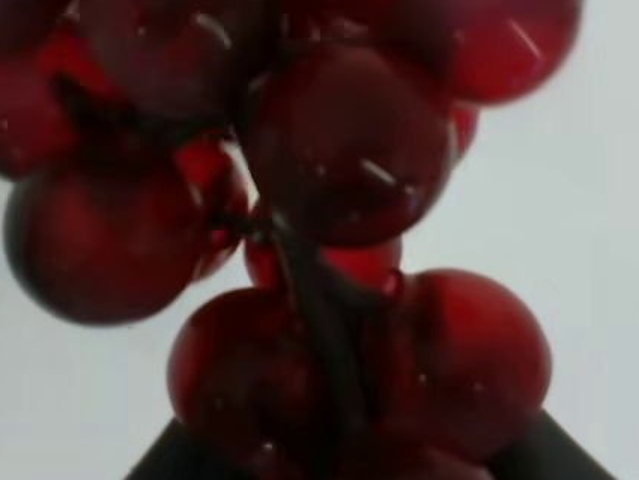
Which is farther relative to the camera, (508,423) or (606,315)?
(606,315)

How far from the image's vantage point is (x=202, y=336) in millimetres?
99

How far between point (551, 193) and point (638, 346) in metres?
0.057

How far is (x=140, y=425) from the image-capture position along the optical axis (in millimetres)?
218

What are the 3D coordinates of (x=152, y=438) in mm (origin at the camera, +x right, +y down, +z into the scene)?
(-40, 47, 221)

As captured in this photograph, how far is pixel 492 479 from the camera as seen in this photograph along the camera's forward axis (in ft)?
0.290

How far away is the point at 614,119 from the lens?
202mm

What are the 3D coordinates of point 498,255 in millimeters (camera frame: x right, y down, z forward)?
(42, 4, 215)

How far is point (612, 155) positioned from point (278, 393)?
137 millimetres

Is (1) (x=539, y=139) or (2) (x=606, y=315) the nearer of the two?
(1) (x=539, y=139)

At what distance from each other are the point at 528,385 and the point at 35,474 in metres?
0.158

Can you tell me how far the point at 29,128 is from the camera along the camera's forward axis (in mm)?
99

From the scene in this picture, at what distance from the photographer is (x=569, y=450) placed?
91mm

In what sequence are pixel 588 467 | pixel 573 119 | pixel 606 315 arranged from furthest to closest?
pixel 606 315 → pixel 573 119 → pixel 588 467

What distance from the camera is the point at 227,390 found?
0.094m

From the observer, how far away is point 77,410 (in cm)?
21.2

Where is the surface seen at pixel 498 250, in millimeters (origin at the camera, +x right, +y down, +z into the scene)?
(42, 2, 214)

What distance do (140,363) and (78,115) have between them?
120 mm

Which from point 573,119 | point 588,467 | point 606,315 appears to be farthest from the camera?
point 606,315

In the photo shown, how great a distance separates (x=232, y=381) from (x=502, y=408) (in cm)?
2.7

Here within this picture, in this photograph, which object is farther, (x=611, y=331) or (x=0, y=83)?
(x=611, y=331)

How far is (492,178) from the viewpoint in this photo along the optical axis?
0.667 feet
